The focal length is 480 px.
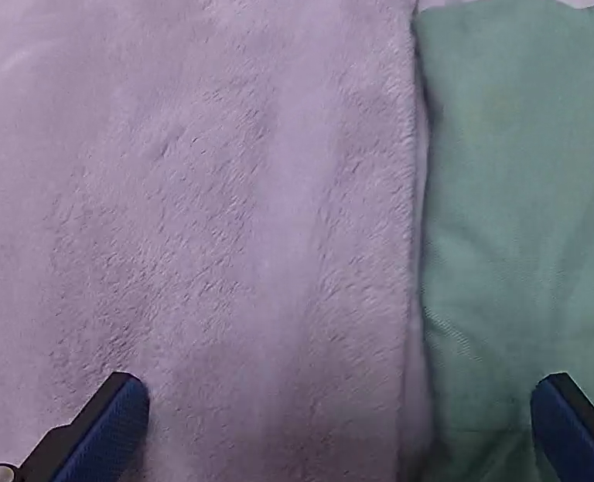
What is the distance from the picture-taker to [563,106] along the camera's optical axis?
0.405 feet

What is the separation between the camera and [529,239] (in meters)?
0.113

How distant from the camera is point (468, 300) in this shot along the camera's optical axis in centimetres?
11.1

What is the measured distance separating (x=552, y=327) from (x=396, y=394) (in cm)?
4.5

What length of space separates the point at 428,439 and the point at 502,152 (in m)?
0.079

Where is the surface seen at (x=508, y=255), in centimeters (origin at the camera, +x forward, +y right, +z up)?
(11.3, 5.4, -0.4)

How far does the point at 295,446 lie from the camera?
3.71 inches

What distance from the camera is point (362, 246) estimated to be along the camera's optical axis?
4.16 inches

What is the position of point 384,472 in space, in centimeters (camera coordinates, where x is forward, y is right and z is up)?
(8.9, 1.7, -4.8)

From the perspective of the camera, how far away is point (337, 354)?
0.324ft

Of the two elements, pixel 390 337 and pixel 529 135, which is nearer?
pixel 390 337

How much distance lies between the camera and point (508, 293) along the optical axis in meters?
0.110

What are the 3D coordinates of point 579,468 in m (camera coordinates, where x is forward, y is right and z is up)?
(0.074, 0.055, -0.045)

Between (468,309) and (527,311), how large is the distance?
0.015 metres

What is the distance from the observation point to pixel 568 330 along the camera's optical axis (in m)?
0.103

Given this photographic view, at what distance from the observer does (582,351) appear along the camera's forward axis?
0.329 ft

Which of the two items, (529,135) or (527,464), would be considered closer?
(527,464)

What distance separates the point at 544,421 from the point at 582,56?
0.114 meters

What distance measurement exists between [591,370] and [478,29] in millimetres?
109

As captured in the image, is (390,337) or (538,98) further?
(538,98)

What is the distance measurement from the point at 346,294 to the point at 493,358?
4.0cm
